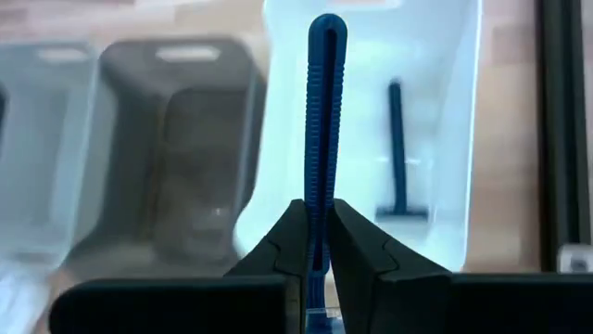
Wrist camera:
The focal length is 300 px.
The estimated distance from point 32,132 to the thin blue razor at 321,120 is 38 cm.
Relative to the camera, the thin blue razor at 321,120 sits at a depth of 9 cm.
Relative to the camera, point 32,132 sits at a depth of 32 cm.
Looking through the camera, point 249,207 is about 21 cm away.
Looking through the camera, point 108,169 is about 26 cm away.
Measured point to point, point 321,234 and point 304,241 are 2 cm apart.
